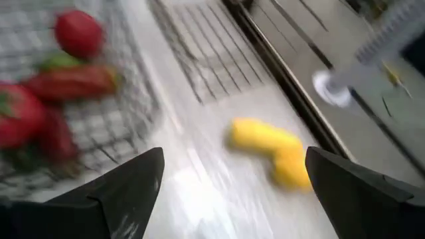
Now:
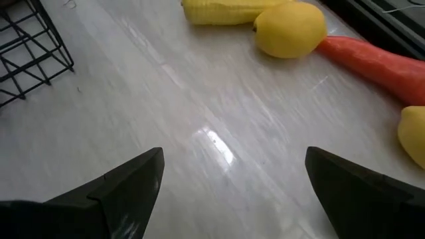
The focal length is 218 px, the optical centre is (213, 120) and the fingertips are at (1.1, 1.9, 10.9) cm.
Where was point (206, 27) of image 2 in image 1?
[236, 146]
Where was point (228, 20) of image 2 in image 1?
[254, 151]
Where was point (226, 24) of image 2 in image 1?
[251, 151]
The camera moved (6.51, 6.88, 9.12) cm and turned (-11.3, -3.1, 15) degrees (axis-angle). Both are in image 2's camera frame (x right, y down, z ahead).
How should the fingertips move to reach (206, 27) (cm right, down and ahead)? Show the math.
Same point in image 1: (236, 146)
Lens distortion: small
Without the rotation = (236, 146) rotated by (11.3, 3.1, -15) degrees = (248, 95)
Parallax in y = 95 - 27 = 68 px
Pixels from centre = 95 - 120 = -25 px
Depth = (focal length · move down - pixels from centre · move ahead) / parallax = (218 · 6.88 - (-25) · 9.12) / 68 = (1499.84 - (-228)) / 68 = 1727.84 / 68 = 25.4 cm
Right of the camera ≈ -0.9 cm
Down from the camera ≈ -11.0 cm
From the fingertips = (right, down, depth) - fingertips = (-0.9, -11.0, 25.4) - (1.1, 1.9, 10.9) = (-2.0, -12.9, 14.5) cm
Would the fingertips close on that exact spot? no
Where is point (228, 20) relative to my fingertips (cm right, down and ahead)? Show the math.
Same point in image 1: (254, 151)
Lens distortion: small
Without the rotation = (254, 151) rotated by (11.3, 3.1, -15) degrees = (267, 95)
Parallax in y = 95 - 20 = 75 px
Pixels from centre = 95 - 120 = -25 px
Depth = (focal length · move down - pixels from centre · move ahead) / parallax = (218 · 6.88 - (-25) · 9.12) / 75 = (1499.84 - (-228)) / 75 = 1727.84 / 75 = 23.0 cm
Right of the camera ≈ 1.6 cm
Down from the camera ≈ -10.8 cm
From the fingertips = (right, down, depth) - fingertips = (1.6, -10.8, 23.0) - (1.1, 1.9, 10.9) = (0.5, -12.7, 12.1) cm
Would the fingertips close on that exact spot? no
